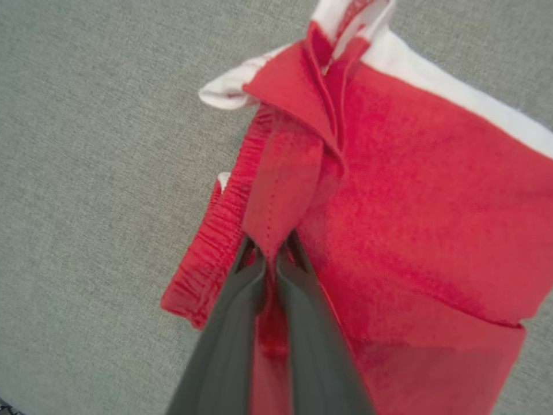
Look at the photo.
I want to know how far the spot at <97, 46> is from the spot at <486, 274>. In centimeters, please. -> Best guess: 24.9 cm.
Find the distance between the spot at <50, 363> and the spot at <230, 55>. In centimeters, please. -> My estimate is 21.9 cm.
What's the depth to the spot at <368, 306>? In centimeters, please. -> 15.3 cm from the camera.
Camera-to-spot at <541, 364> range? In centimeters, please. -> The spot at <541, 364> sits about 15.0 cm away.
Depth reading at the spot at <344, 120>? In centimeters, please. -> Approximately 15.7 cm.
Tell me how far into the scene the spot at <230, 55> sits, measured from the camera. In centimeters, please. -> 15.2 cm or so.
I'd like the distance from the camera to the spot at <97, 46>. In centimeters, please. -> Depth: 15.4 cm.
